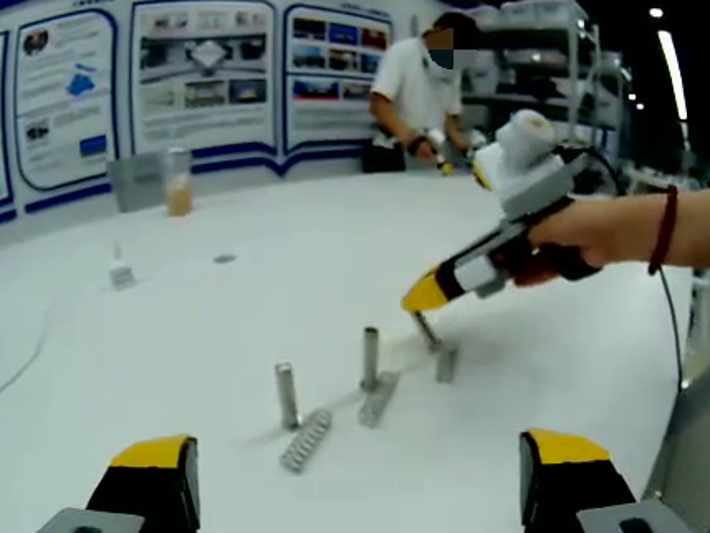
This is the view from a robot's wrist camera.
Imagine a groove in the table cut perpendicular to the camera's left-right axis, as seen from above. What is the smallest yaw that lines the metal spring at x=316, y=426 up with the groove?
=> around 17°
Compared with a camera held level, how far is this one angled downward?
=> around 23°
